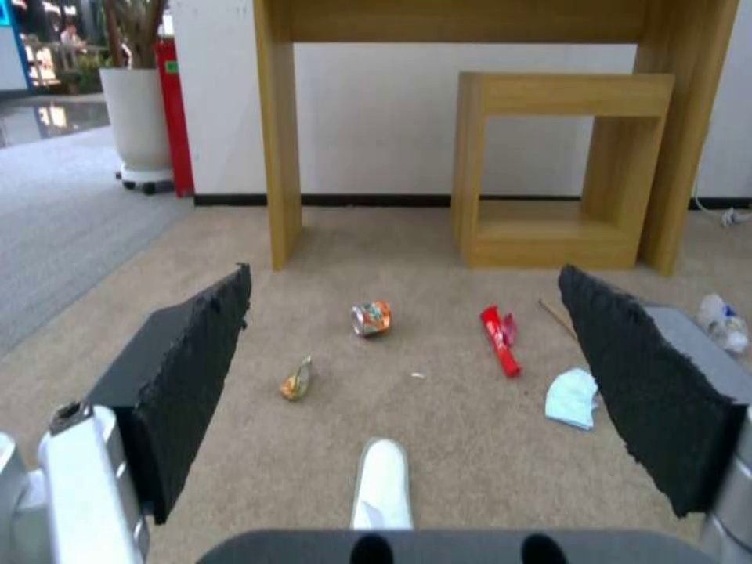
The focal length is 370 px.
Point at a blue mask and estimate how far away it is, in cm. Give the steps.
Position in the image: (573, 397)
Edges: (567, 423), (578, 367)
Apparent size = √((578 - 567)² + (423 - 367)²) = 57 px
Actual size ≈ 11.5 cm
Depth = focal length · actual size / apparent size = 370 · 11.5 / 57 = 74.6 cm
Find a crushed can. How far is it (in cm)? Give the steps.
Position in the image: (371, 319)
Edges: (352, 322), (391, 315)
Apparent size = √((391 - 352)² + (322 - 315)²) = 40 px
Actual size ≈ 10.2 cm
Depth = focal length · actual size / apparent size = 370 · 10.2 / 40 = 94.3 cm
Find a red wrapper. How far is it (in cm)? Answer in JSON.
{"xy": [500, 341], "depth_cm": 91.2}
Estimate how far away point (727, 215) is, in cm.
169.9
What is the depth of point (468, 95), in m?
1.30
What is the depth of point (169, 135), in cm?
189.6
